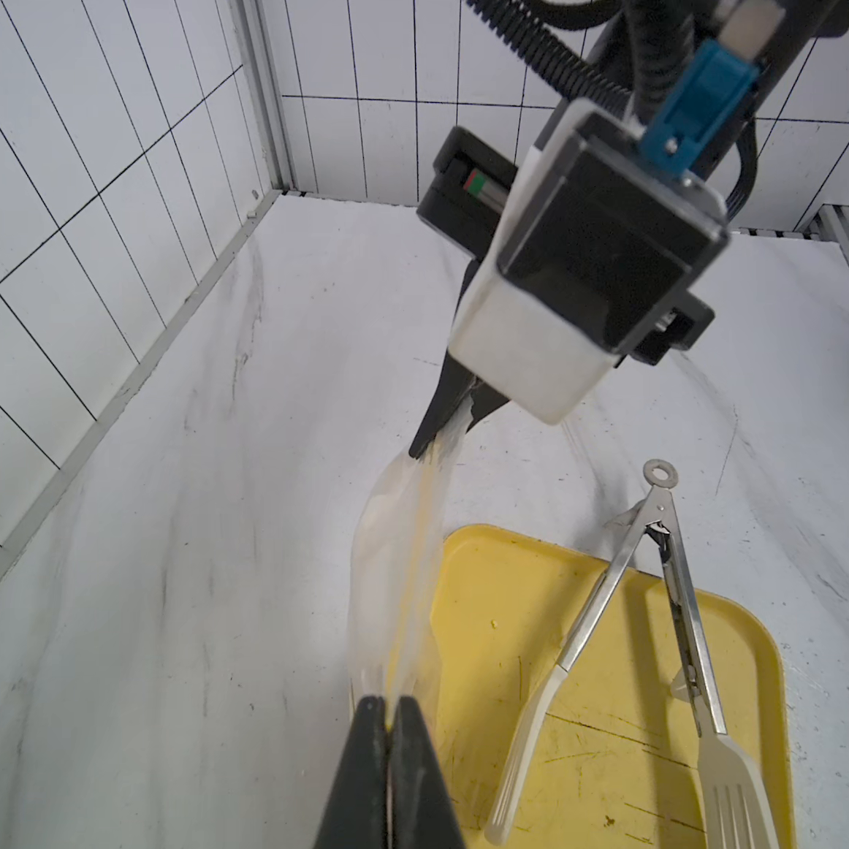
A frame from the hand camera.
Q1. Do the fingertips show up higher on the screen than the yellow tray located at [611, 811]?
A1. yes

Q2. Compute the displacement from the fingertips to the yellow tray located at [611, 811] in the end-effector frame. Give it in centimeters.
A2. 12.9 to the right; 20.8 down; 9.5 forward

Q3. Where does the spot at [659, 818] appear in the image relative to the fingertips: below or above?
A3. below

